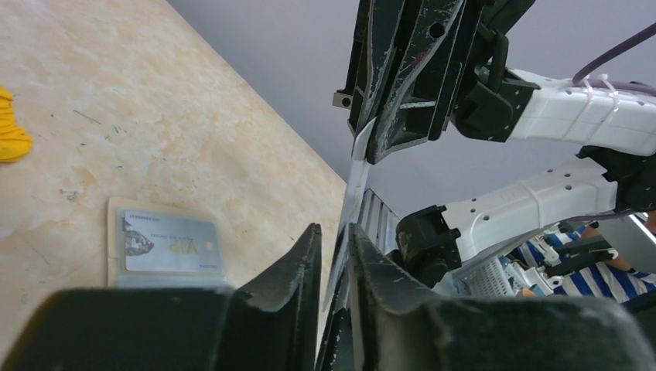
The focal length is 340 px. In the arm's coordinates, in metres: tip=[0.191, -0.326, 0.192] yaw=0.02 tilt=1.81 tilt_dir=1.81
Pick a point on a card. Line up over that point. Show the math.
Card: pixel (172, 243)
Going straight down, the gripper lands: below the image
Gap right in the image ≈ -0.038 m
Gap up in the image ≈ 0.110 m
Image right, in the arm's axes = (cos(yaw), sin(yaw)) = (cos(0.02), sin(0.02)) = (1.000, 0.020)
Image up, in the arm's axes = (-sin(yaw), cos(yaw)) = (-0.020, 1.000)
Move = gap right × image right + gap up × image up = -0.038 × (1.000, 0.020) + 0.110 × (-0.020, 1.000) = (-0.040, 0.109) m
New position = tip + move = (0.191, -0.326) + (-0.040, 0.109) = (0.151, -0.217) m
Distance to move = √((-0.040)² + 0.109²) = 0.116 m
Lined up already (within 0.02 m)? 0.116 ≥ 0.02, so no
